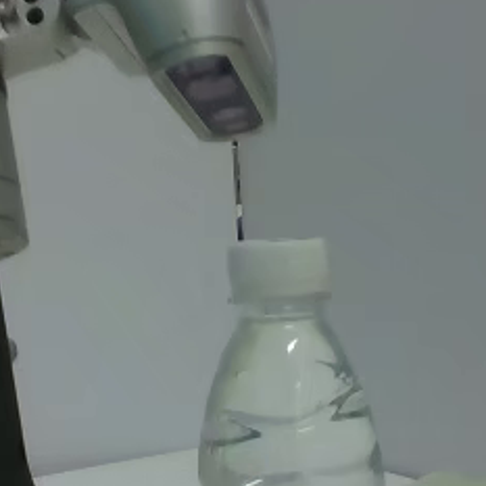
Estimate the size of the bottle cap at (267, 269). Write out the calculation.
True size ≈ 3.1 cm
Endpoints: (230, 271), (328, 268)
Size in the image = √((328 - 230)² + (271 - 268)²) = 98 px
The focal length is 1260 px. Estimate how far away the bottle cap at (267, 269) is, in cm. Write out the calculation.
Distance = focal length · true size / size in the image = 1260 · 3.1 / 98 = 39.9 cm
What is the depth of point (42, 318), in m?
0.903
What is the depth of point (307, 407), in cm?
39.0
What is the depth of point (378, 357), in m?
0.855
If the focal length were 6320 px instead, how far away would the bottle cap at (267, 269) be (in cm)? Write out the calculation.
Distance = focal length · true size / size in the image = 6320 · 3.1 / 98 = 199.9 cm
